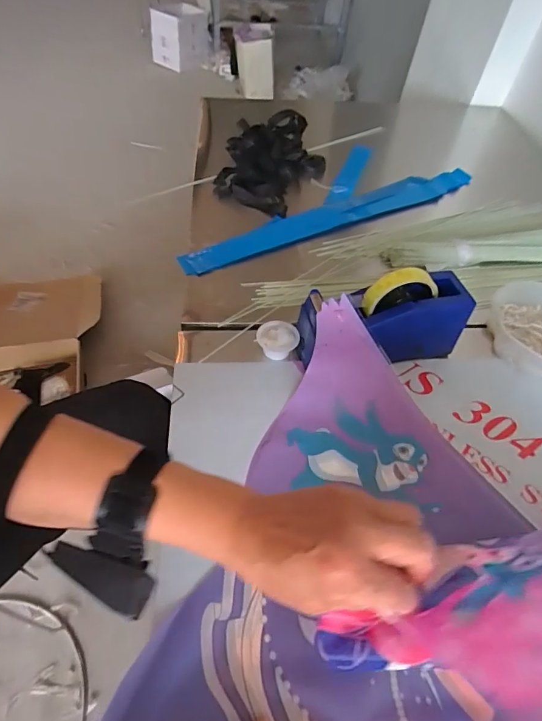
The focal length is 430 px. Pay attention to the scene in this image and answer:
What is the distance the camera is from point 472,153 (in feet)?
3.846

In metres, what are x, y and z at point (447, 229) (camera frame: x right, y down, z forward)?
(0.309, -0.234, 0.774)

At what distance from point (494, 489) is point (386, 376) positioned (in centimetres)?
16.4

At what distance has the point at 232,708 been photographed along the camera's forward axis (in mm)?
349

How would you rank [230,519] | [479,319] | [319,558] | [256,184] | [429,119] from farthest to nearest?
[429,119], [256,184], [479,319], [230,519], [319,558]

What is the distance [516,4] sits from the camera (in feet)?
3.177

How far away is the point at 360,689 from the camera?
0.364 metres

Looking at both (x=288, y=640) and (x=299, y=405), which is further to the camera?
(x=299, y=405)

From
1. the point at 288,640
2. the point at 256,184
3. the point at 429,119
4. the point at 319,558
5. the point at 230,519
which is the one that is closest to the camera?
the point at 319,558

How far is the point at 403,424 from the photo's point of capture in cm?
51.1

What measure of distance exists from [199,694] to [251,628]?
0.062 meters

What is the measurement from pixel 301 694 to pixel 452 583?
0.152 m

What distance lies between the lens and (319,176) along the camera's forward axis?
878 mm

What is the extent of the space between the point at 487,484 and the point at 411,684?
0.215 metres

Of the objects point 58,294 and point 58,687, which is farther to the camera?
point 58,294

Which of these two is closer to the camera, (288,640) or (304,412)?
(288,640)

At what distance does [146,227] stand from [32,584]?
3.580 ft

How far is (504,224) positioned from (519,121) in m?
0.532

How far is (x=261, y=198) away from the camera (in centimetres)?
81.8

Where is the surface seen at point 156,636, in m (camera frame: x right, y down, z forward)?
(-0.099, 0.237, 0.376)

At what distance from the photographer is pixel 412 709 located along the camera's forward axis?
35.7 cm

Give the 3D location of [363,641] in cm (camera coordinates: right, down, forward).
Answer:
(7.2, 22.1, 35.4)

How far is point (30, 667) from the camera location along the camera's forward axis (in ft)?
2.305
